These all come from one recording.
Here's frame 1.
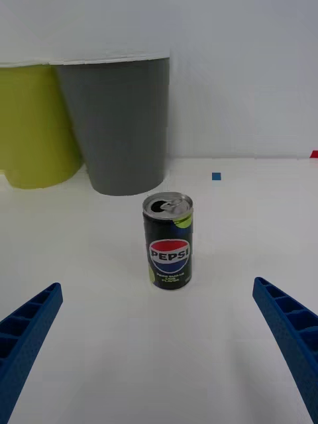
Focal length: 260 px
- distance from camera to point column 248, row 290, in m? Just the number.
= 0.29
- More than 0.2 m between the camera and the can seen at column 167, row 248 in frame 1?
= Yes
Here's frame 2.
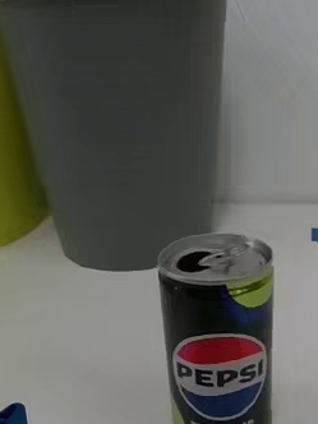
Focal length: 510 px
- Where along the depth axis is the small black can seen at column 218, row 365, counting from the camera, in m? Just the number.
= 0.21
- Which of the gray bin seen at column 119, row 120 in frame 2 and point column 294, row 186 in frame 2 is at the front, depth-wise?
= gray bin seen at column 119, row 120 in frame 2
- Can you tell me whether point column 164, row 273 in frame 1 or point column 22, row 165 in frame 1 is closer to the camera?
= point column 164, row 273 in frame 1
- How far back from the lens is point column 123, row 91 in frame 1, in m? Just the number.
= 0.38
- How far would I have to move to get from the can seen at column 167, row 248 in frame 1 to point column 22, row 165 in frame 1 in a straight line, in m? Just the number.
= 0.39
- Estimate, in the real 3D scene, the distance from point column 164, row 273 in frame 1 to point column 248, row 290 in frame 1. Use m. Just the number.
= 0.10
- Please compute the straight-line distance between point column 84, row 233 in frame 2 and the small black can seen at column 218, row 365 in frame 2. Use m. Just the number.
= 0.26
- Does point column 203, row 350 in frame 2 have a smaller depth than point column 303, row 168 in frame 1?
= Yes
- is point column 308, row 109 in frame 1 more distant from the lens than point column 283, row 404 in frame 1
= Yes
